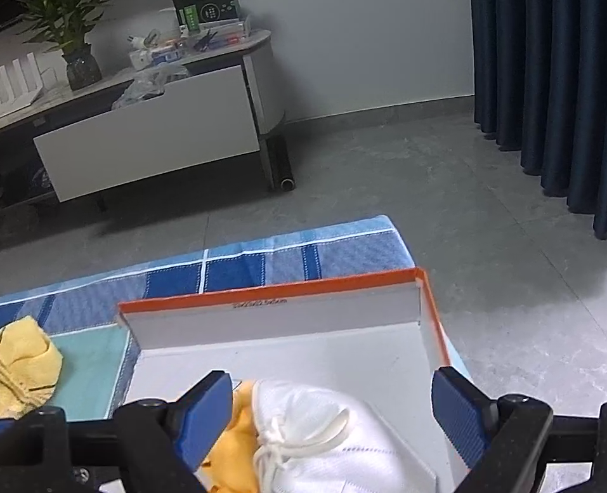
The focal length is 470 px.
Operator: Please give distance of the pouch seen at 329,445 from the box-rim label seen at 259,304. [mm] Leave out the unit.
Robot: 127
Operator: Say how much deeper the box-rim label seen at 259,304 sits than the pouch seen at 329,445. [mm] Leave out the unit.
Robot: 107
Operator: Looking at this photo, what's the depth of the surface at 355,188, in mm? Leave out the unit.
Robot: 1254
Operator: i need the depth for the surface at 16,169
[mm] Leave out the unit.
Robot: 1258
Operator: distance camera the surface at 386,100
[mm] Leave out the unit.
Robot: 1504
